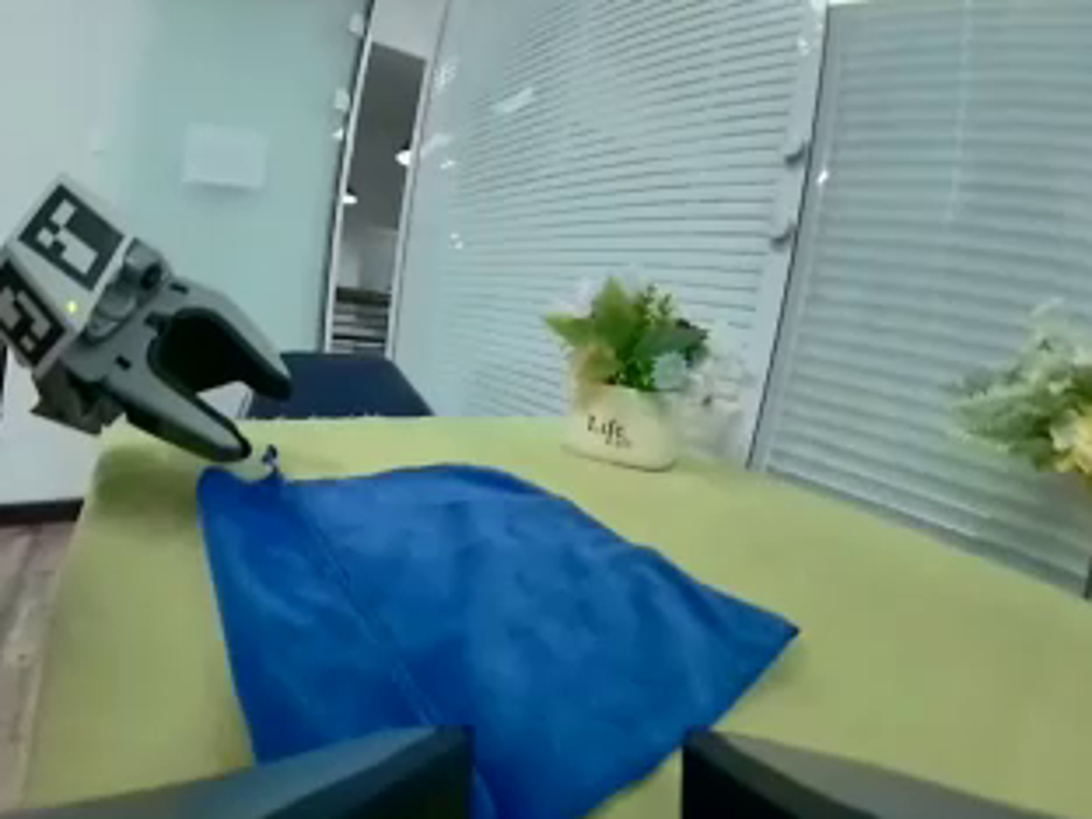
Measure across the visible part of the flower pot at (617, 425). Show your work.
True size ≈ 10.7 cm
Opposite edges: (570, 417), (673, 434)
Apparent size = √((673 - 570)² + (434 - 417)²) = 104 px
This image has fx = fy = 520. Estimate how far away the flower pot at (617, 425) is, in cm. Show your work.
Distance from the camera = focal length · true size / apparent size = 520 · 10.7 / 104 = 53.5 cm
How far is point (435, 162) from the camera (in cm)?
119.1
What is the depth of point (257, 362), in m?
0.332
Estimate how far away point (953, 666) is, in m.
0.233
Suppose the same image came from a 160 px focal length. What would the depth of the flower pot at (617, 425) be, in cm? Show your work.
Distance from the camera = focal length · true size / apparent size = 160 · 10.7 / 104 = 16.5 cm
